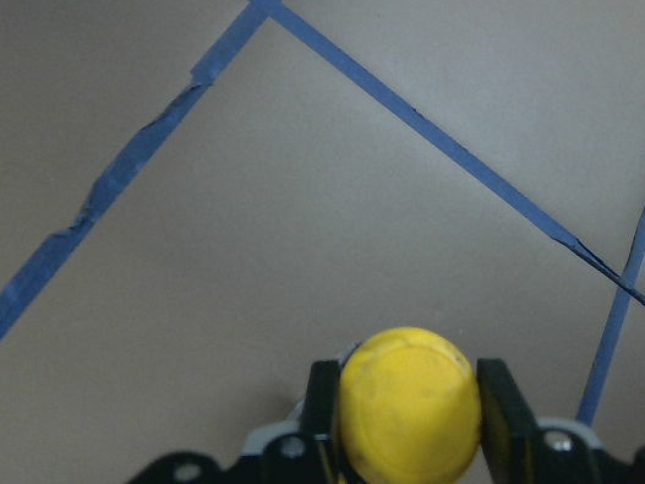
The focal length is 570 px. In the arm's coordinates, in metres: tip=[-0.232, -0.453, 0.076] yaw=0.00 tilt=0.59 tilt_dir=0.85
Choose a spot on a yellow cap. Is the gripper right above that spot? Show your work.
Yellow cap: at (409, 411)
Where the gripper would land: (406, 395)
Gap right in the image ≈ -0.007 m
Gap up in the image ≈ -0.004 m
Image right, in the arm's axes = (cos(yaw), sin(yaw)) = (cos(0.00), sin(0.00)) = (1.000, 0.000)
Image up, in the arm's axes = (-sin(yaw), cos(yaw)) = (0.000, 1.000)
Move = gap right * image right + gap up * image up = -0.007 * (1.000, 0.000) + (-0.004) * (0.000, 1.000) = (-0.007, -0.004) m
New position = tip + move = (-0.232, -0.453) + (-0.007, -0.004) = (-0.239, -0.457) m
Distance to move = sqrt((-0.007)^2 + (-0.004)^2) = 0.008 m
Lined up (within 0.02 m)? 0.008 < 0.02, so yes
